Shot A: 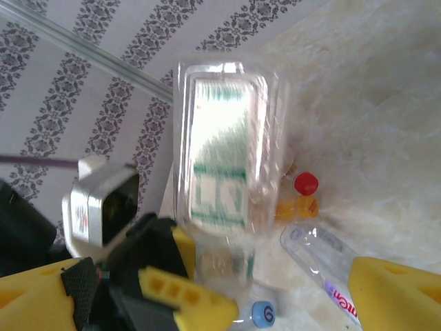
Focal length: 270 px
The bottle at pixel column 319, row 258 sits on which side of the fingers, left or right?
right
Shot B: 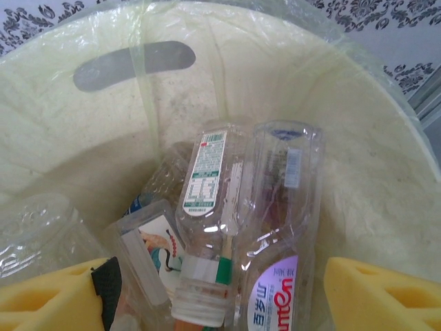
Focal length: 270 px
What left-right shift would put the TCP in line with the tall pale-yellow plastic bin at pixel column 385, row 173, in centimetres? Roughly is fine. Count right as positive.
9
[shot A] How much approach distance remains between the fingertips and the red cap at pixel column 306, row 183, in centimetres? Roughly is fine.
25
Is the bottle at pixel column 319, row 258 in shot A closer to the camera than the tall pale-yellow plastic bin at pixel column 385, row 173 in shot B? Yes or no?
No
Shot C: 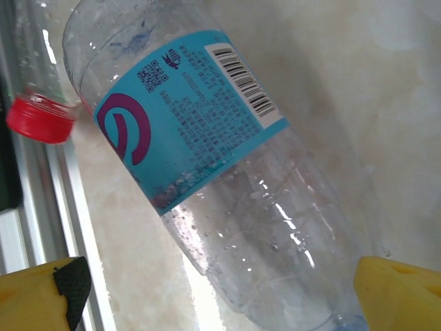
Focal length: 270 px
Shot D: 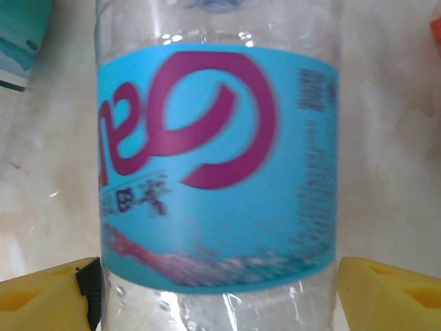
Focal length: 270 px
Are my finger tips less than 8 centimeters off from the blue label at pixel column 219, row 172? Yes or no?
Yes
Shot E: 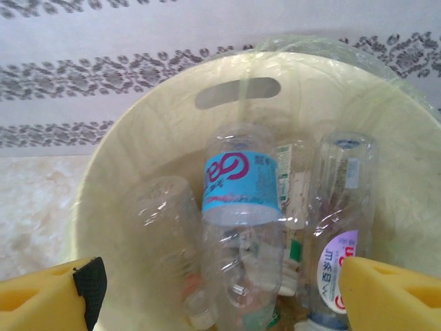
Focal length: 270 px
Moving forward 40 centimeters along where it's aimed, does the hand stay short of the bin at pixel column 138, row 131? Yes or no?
No
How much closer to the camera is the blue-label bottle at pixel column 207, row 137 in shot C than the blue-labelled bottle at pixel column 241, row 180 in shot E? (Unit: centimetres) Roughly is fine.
13
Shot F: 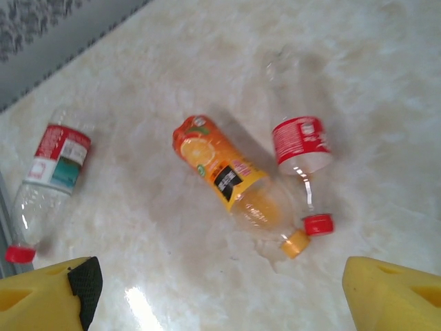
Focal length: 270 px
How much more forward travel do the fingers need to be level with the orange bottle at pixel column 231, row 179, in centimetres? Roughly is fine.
19
